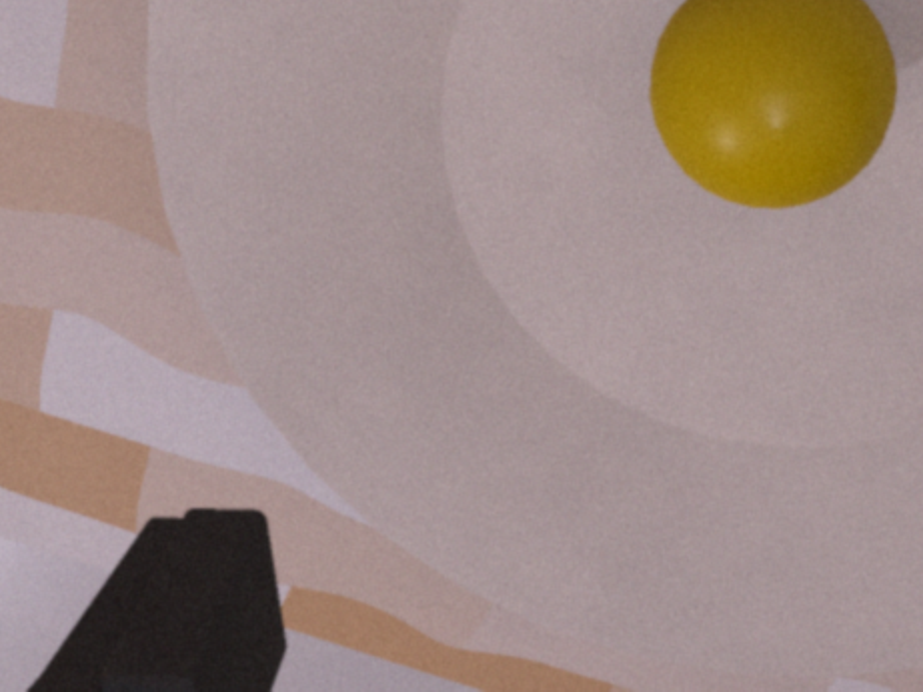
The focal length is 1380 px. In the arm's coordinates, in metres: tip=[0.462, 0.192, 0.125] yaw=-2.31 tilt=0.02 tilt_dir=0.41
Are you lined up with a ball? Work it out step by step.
Ball: at (773, 85)
Where the gripper would land: (695, 167)
Offset right in the image ~ 0.011 m
Offset up in the image ~ 0.016 m
Image right, in the arm's axes = (cos(yaw), sin(yaw)) = (cos(-2.31), sin(-2.31)) = (-0.674, -0.739)
Image up, in the arm's axes = (-sin(yaw), cos(yaw)) = (0.739, -0.674)
Move = offset right * image right + offset up * image up = 0.011 * (-0.674, -0.739) + 0.016 * (0.739, -0.674) = (0.004, -0.019) m
New position = tip + move = (0.462, 0.192) + (0.004, -0.019) = (0.466, 0.173) m
Distance to move = sqrt(0.004**2 + (-0.019)**2) = 0.019 m
Lined up (within 0.02 m)? 0.019 < 0.02, so yes
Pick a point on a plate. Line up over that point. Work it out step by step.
Plate: at (899, 351)
Where the gripper would land: (695, 167)
Offset right in the image ~ 0.040 m
Offset up in the image ~ -0.053 m
Image right, in the arm's axes = (cos(yaw), sin(yaw)) = (cos(-2.31), sin(-2.31)) = (-0.674, -0.739)
Image up, in the arm's axes = (-sin(yaw), cos(yaw)) = (0.739, -0.674)
Move = offset right * image right + offset up * image up = 0.040 * (-0.674, -0.739) + (-0.053) * (0.739, -0.674) = (-0.066, 0.006) m
New position = tip + move = (0.462, 0.192) + (-0.066, 0.006) = (0.396, 0.198) m
Distance to move = sqrt((-0.066)**2 + 0.006**2) = 0.066 m
Lined up to begin with (within 0.02 m)? 0.066 >= 0.02, so no
